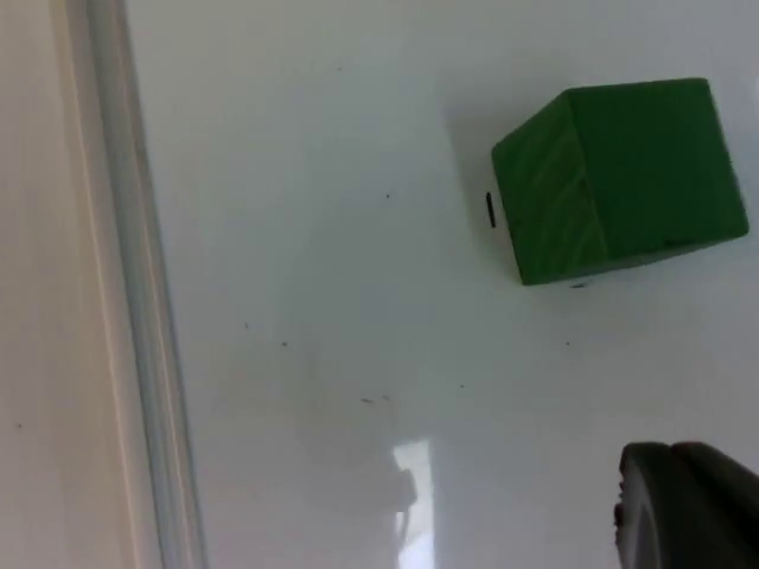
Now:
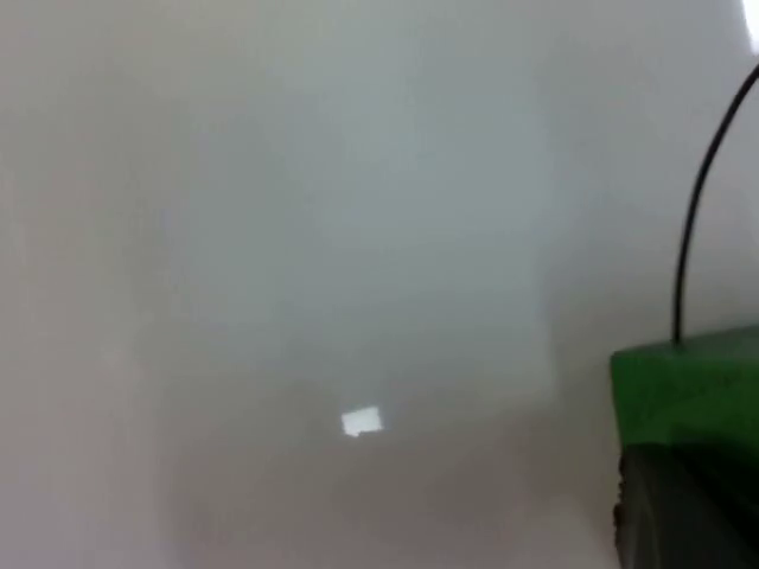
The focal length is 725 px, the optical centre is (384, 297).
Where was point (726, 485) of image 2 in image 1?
on the gripper
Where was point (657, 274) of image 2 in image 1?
out of view
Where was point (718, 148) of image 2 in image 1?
out of view
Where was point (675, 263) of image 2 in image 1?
out of view
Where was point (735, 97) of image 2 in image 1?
out of view
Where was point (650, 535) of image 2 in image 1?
on the gripper
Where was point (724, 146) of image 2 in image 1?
out of view
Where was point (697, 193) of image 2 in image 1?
out of view
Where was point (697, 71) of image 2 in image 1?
out of view
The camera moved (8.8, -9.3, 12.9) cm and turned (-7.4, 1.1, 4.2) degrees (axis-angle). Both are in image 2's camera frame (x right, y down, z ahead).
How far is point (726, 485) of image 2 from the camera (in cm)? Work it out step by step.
In image 1: it moves with the camera, so can't triangulate
Depth ≈ 10.1 cm
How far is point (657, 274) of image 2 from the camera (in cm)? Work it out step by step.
In image 1: out of view, so can't triangulate
Depth ≈ 15.7 cm
